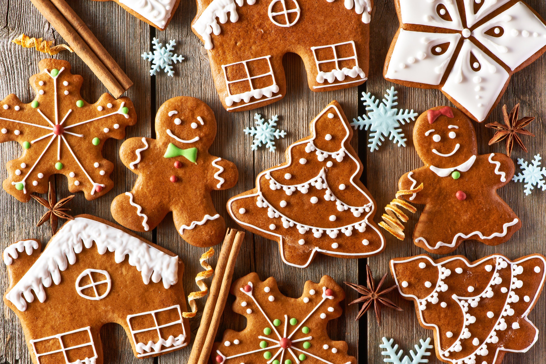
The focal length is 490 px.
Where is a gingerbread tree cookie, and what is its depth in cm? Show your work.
Position in the image: (314, 197)
Endpoints: (291, 265), (339, 104)
Apparent size = sqrt((339 - 291)**2 + (265 - 104)**2) = 168 px
Physical size ~ 9.3 cm
Depth = focal length * physical size / apparent size = 490 * 9.3 / 168 = 27.1 cm
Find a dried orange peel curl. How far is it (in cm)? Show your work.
Position in the image: (200, 283)
Endpoints: (189, 316), (211, 248)
Apparent size = sqrt((211 - 189)**2 + (316 - 248)**2) = 71 px
Physical size ~ 3.9 cm
Depth = focal length * physical size / apparent size = 490 * 3.9 / 71 = 26.9 cm
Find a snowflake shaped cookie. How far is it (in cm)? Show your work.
Position in the image: (383, 119)
Endpoints: (369, 92), (398, 145)
Apparent size = sqrt((398 - 369)**2 + (145 - 92)**2) = 60 px
Physical size ~ 3.4 cm
Depth = focal length * physical size / apparent size = 490 * 3.4 / 60 = 27.8 cm
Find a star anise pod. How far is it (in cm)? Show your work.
Position in the image: (372, 295)
Endpoints: (366, 265), (380, 325)
Apparent size = sqrt((380 - 366)**2 + (325 - 265)**2) = 62 px
Physical size ~ 3.4 cm
Depth = focal length * physical size / apparent size = 490 * 3.4 / 62 = 26.9 cm
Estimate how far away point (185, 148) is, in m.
0.271
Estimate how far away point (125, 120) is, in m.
0.273
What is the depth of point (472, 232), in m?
0.272
